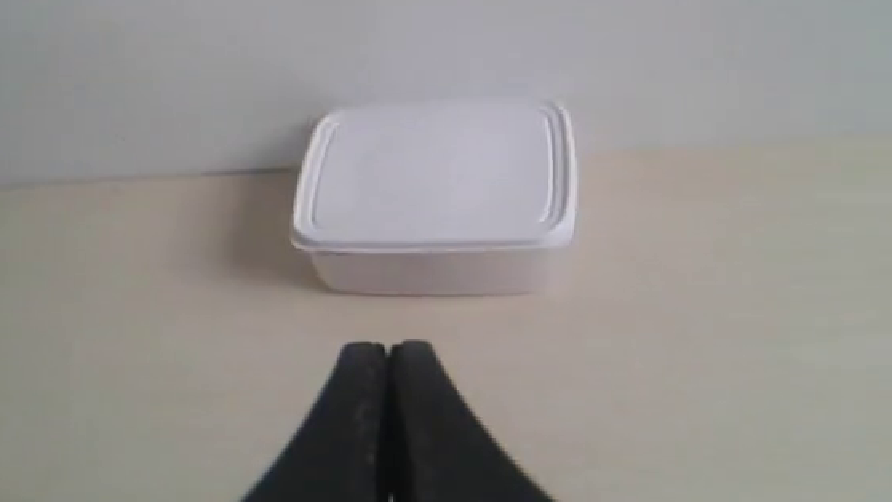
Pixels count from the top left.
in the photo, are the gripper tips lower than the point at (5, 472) No.
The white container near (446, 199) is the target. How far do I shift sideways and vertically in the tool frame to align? Right by 0.044 meters and down by 0.106 meters.
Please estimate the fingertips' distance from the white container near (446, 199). 0.365 meters.
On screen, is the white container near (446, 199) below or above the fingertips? Above.
